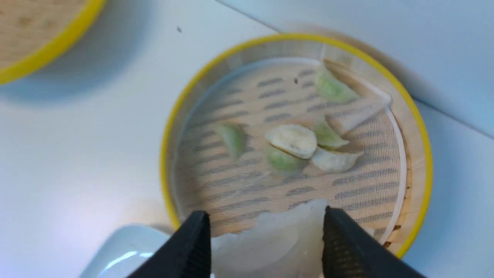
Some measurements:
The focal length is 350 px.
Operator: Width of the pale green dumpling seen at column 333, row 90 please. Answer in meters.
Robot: 0.02 meters
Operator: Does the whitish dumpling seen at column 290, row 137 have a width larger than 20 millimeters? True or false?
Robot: True
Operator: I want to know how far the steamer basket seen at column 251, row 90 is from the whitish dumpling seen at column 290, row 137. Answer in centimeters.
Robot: 7 centimeters
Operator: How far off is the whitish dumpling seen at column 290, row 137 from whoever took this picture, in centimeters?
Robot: 35 centimeters
